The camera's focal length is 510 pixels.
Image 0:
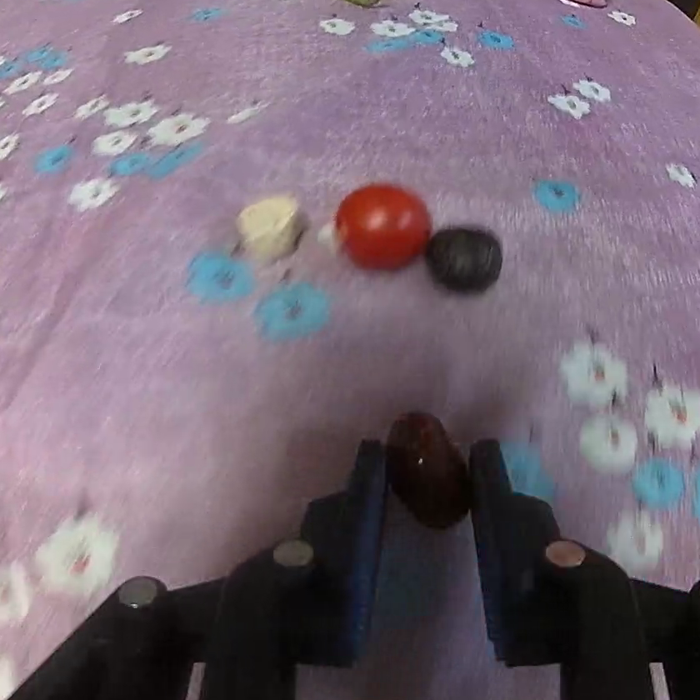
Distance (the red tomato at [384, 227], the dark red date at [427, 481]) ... 7.8 centimeters
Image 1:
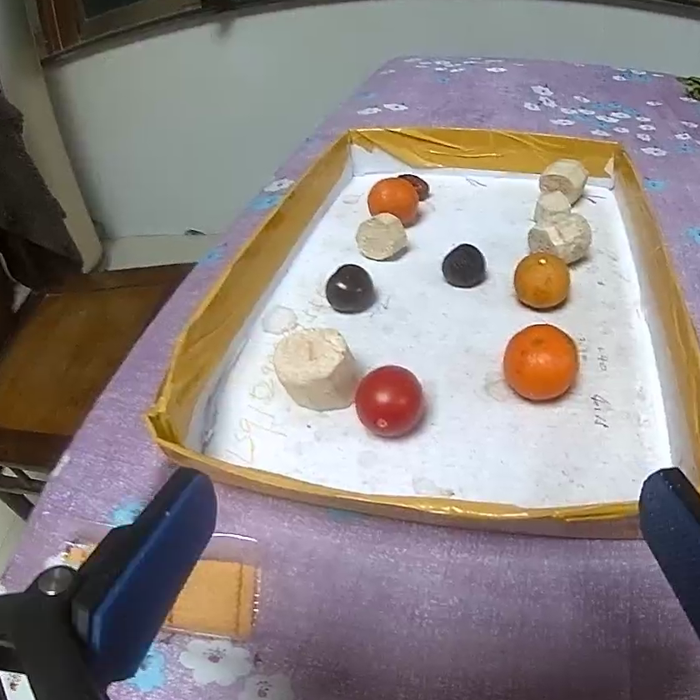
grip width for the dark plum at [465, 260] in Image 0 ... 2.5 centimeters
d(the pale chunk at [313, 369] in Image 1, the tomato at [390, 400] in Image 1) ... 3.7 centimeters
